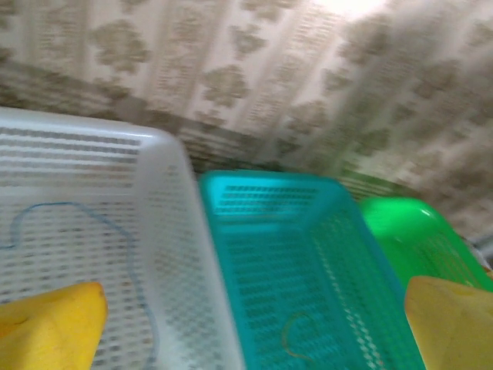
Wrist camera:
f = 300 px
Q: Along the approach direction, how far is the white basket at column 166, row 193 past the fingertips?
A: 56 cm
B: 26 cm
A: B: 26 cm
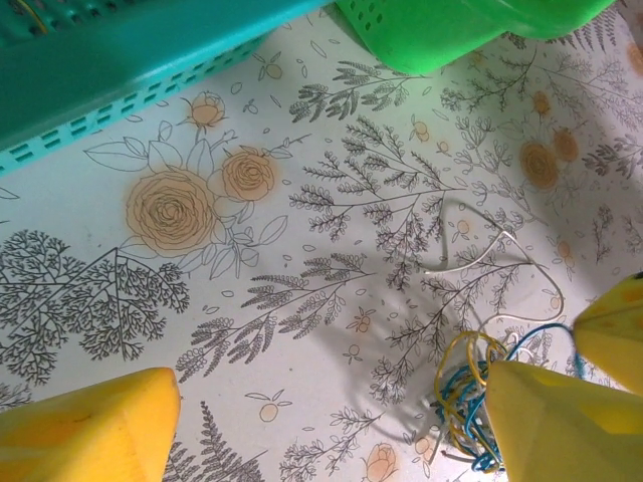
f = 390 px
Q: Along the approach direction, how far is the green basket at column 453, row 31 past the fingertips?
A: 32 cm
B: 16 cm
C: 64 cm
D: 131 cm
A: B: 16 cm
